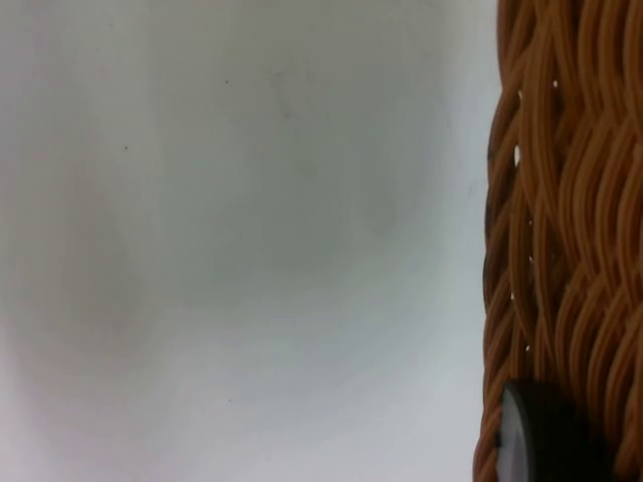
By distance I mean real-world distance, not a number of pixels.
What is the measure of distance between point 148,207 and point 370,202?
0.106 m

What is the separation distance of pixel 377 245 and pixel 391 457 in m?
0.120

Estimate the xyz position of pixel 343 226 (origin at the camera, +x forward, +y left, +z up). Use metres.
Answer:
(0.286, -0.008, 0.012)

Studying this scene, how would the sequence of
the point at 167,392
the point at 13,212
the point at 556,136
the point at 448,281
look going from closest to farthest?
1. the point at 556,136
2. the point at 13,212
3. the point at 167,392
4. the point at 448,281

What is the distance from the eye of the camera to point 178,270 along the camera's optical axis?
246mm

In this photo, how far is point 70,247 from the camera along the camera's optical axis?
22.2 centimetres

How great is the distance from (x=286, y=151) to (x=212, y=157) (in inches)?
1.34

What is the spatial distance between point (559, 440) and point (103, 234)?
0.175 metres

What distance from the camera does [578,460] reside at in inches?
4.21

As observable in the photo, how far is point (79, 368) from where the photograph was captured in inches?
9.13

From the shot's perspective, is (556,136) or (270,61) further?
(270,61)

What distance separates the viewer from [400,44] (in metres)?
0.284

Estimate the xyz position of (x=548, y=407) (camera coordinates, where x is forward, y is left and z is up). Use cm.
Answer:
(11.3, -4.0, -2.8)

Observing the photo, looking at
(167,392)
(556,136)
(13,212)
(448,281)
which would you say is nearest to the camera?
(556,136)

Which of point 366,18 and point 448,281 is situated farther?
point 448,281

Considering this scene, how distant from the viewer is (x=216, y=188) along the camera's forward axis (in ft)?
0.813

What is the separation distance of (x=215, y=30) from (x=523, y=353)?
0.173 metres

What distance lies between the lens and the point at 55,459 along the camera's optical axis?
9.18 inches

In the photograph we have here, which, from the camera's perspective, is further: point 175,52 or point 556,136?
point 175,52

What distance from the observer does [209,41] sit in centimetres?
23.5

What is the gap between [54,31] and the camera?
206mm

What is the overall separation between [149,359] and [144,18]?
12.9cm

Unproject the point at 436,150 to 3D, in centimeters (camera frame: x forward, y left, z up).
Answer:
(31.0, -5.6, 5.1)
